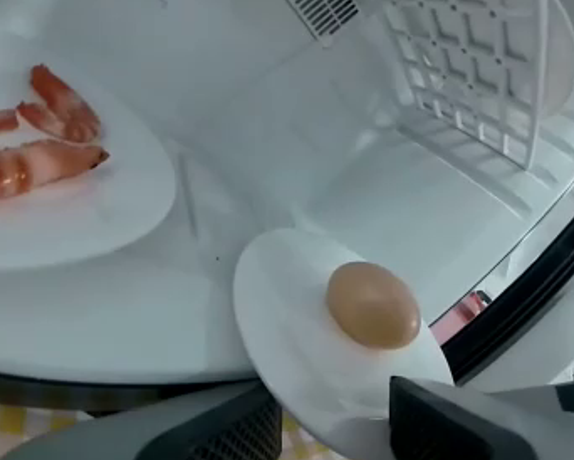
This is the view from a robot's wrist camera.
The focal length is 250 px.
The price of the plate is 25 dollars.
I'd like the distance from the camera to the surface at [326, 31]. -> 200 mm.
Out of the surface at [255, 141] and the brown egg at [371, 303], which is closer in? -> The brown egg at [371, 303].
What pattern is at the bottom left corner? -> Yellow and white checks
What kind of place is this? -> It looks like the inside of a white refrigerator or similar appliance.
Of the surface at [470, 36] and the surface at [323, 83], which lies nearer to the camera? -> The surface at [470, 36].
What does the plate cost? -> 25 dollars
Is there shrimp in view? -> Yes, there are pieces of what looks like shrimp at the left.
